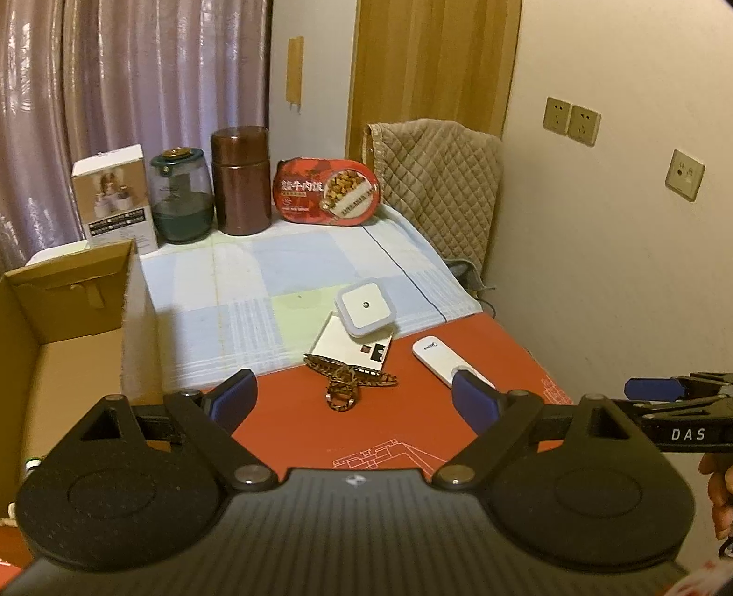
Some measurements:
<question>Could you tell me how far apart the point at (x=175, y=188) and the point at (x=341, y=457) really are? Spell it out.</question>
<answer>Fifty centimetres</answer>
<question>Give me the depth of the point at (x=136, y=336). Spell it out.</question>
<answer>Twenty-seven centimetres</answer>
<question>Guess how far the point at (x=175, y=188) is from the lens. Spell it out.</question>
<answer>Fifty-two centimetres</answer>
